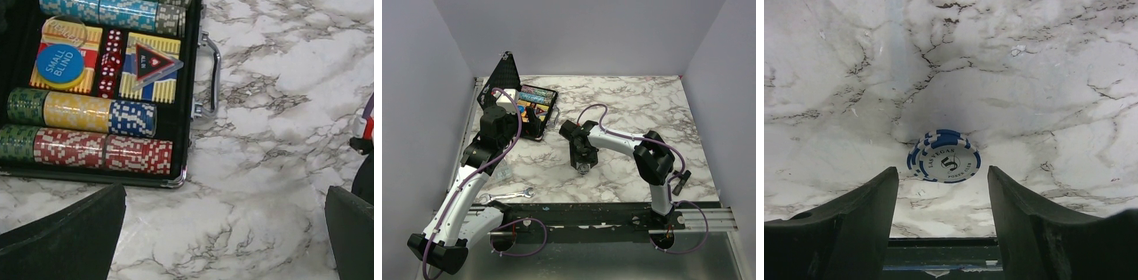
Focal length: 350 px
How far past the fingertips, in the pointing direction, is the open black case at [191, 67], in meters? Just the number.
0.284
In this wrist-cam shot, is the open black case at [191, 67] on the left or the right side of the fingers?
left
